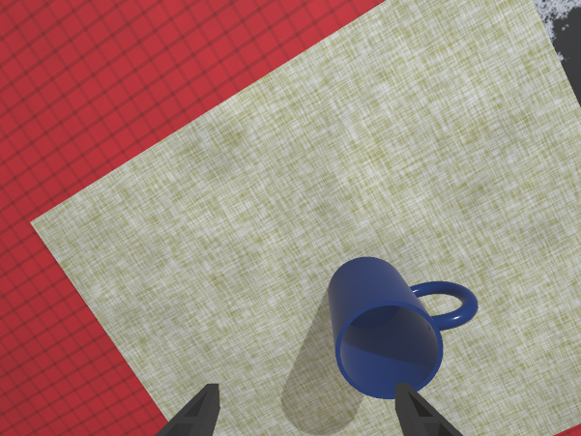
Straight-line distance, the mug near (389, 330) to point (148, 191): 9.0 inches.
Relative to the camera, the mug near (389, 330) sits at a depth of 12.3 inches.
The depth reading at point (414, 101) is 11.6 inches.
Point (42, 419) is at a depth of 14.4 inches.
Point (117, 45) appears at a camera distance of 11.8 inches.
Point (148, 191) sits 12.5 inches from the camera.
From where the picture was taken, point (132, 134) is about 12.3 inches away.
